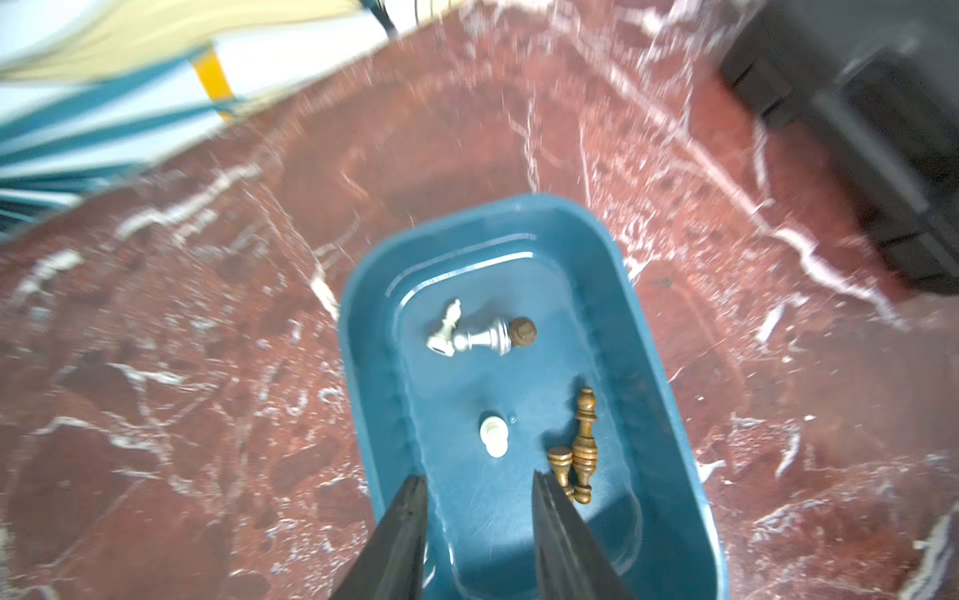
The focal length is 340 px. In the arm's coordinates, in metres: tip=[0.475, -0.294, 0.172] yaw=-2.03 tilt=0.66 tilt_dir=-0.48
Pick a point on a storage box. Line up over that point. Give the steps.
Storage box: at (373, 363)
Where the gripper would land: (476, 415)
Error right in the picture ≈ -0.063 m
Error up in the picture ≈ 0.035 m
Picture right, in the arm's axes = (cos(yaw), sin(yaw)) = (cos(-2.03), sin(-2.03)) = (-0.443, -0.896)
Picture up, in the arm's axes = (-sin(yaw), cos(yaw)) = (0.896, -0.443)
Move = error right × picture right + error up × picture up = -0.063 × (-0.443, -0.896) + 0.035 × (0.896, -0.443) = (0.059, 0.041) m
Target = tip + move = (0.475, -0.294) + (0.059, 0.041) = (0.534, -0.253) m
Length of the move = √(0.059² + 0.041²) = 0.072 m
Lined up already (within 0.02 m)? 0.072 ≥ 0.02, so no
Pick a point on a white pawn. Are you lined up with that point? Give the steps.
White pawn: at (492, 433)
Where the gripper would land: (476, 415)
Error right in the picture ≈ 0.012 m
Error up in the picture ≈ -0.010 m
Picture right, in the arm's axes = (cos(yaw), sin(yaw)) = (cos(-2.03), sin(-2.03)) = (-0.443, -0.896)
Picture up, in the arm's axes = (-sin(yaw), cos(yaw)) = (0.896, -0.443)
Move = error right × picture right + error up × picture up = 0.012 × (-0.443, -0.896) + (-0.010) × (0.896, -0.443) = (-0.014, -0.006) m
Target = tip + move = (0.475, -0.294) + (-0.014, -0.006) = (0.461, -0.300) m
Length of the move = √((-0.014)² + (-0.006)²) = 0.015 m
Lined up (within 0.02 m)? 0.015 < 0.02, so yes
